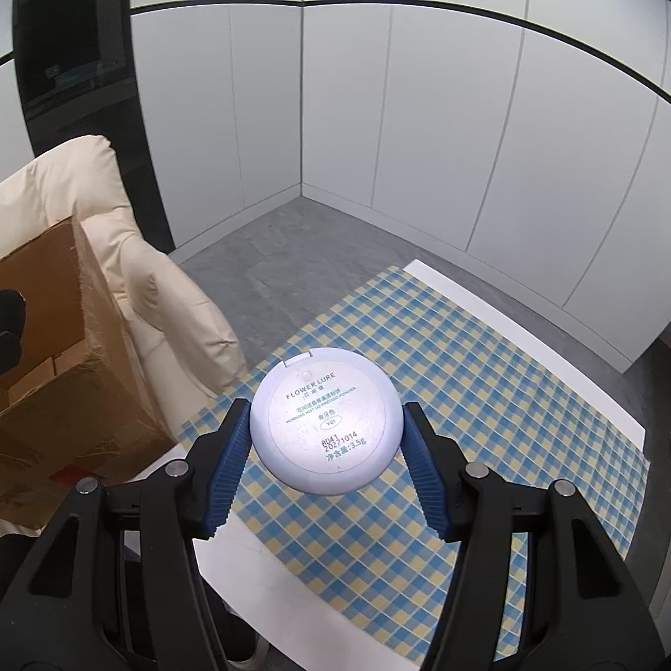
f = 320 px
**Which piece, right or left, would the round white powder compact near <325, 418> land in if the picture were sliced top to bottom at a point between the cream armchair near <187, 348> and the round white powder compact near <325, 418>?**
right

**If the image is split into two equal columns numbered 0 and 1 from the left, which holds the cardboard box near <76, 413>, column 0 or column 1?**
column 0

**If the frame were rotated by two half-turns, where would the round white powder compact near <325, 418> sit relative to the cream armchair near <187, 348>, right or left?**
right

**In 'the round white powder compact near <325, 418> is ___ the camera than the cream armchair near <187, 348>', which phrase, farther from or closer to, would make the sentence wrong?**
farther from

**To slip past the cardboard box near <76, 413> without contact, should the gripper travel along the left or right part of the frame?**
right

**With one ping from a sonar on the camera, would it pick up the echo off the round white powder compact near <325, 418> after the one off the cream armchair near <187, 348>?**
no

